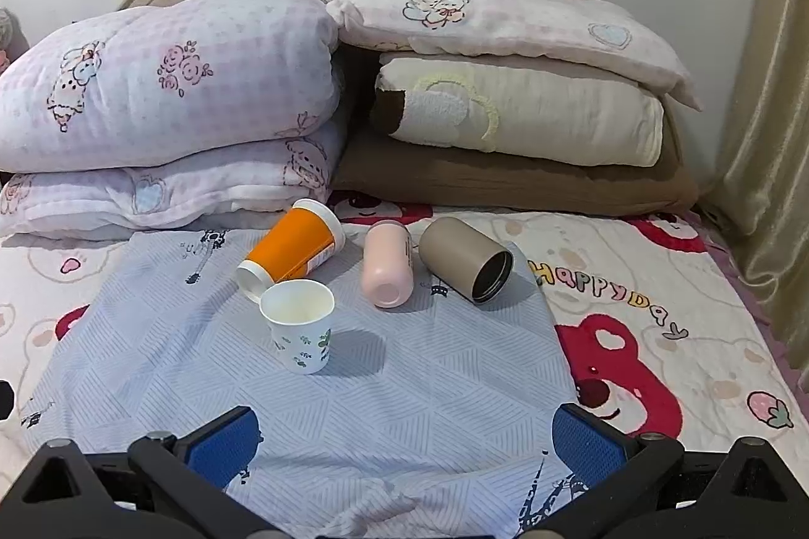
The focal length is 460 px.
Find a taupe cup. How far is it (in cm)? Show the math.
Location: (468, 259)
Opposite edges: (426, 229), (503, 285)
Span in pixels = √((503 - 426)² + (285 - 229)²) = 95 px
Physical span ≈ 11.7 cm
Distance from the camera = focal length · physical span / span in pixels = 460 · 11.7 / 95 = 56.7 cm
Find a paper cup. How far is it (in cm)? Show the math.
Location: (296, 309)
Opposite edges: (289, 369), (299, 279)
Span in pixels = √((299 - 289)² + (369 - 279)²) = 91 px
Physical span ≈ 9.3 cm
Distance from the camera = focal length · physical span / span in pixels = 460 · 9.3 / 91 = 47.0 cm
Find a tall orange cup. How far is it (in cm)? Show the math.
Location: (307, 235)
Opposite edges: (239, 285), (333, 213)
Span in pixels = √((333 - 239)² + (285 - 213)²) = 118 px
Physical span ≈ 14.8 cm
Distance from the camera = focal length · physical span / span in pixels = 460 · 14.8 / 118 = 57.7 cm
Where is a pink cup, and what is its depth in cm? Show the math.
Location: (385, 279)
Opposite edges: (363, 263), (411, 263)
Span in pixels = 411 - 363 = 48 px
Physical span ≈ 5.7 cm
Distance from the camera = focal length · physical span / span in pixels = 460 · 5.7 / 48 = 54.6 cm
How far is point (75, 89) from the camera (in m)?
0.495
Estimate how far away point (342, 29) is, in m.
0.587
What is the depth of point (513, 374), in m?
0.477
